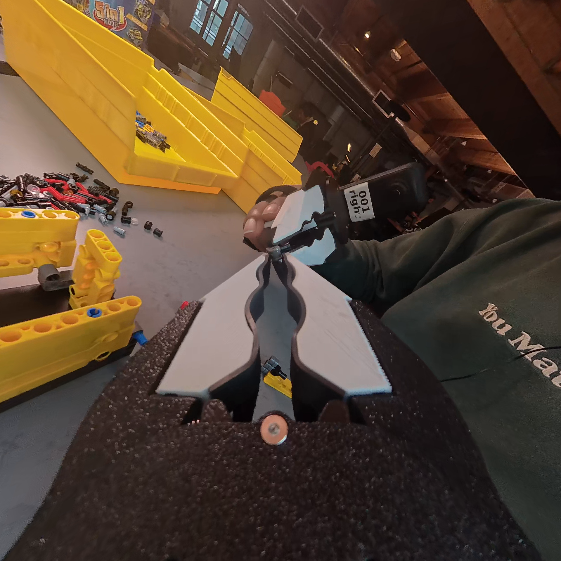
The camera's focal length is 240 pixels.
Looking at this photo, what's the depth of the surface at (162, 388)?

The distance between the camera and the surface at (162, 388) comes out to 6.4cm.

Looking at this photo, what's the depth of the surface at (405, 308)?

The distance between the camera and the surface at (405, 308) comes out to 31.6cm.

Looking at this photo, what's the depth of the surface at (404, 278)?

The distance between the camera and the surface at (404, 278) comes out to 40.8cm.

